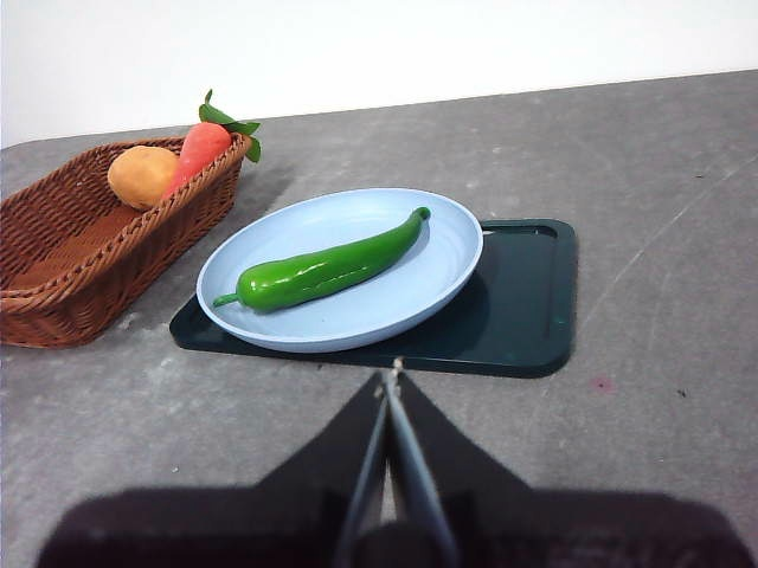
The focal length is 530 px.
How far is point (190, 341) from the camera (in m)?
0.362
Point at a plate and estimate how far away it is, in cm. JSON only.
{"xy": [445, 253], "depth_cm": 38.1}
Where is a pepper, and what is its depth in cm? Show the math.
Position in the image: (322, 269)
Opposite edges: (319, 251), (334, 292)
Span in the image = √((334 − 319)² + (292 − 251)²) = 44 px
Real span ≈ 3.0 cm
Depth = focal length × real span ÷ span in the image = 530 × 3.0 ÷ 44 = 36.1 cm
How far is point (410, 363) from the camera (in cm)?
31.3
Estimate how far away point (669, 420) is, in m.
0.253
